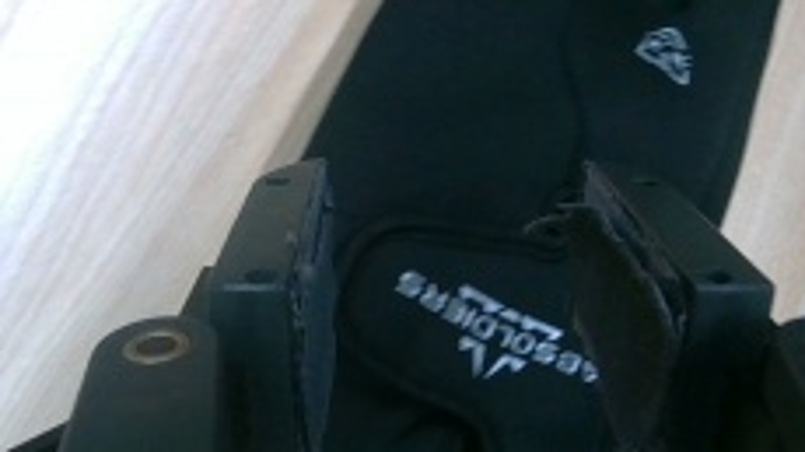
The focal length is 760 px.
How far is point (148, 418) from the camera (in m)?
0.07
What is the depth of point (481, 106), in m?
0.18
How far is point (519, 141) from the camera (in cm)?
18.3
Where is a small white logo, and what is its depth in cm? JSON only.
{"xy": [509, 341], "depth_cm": 16.7}
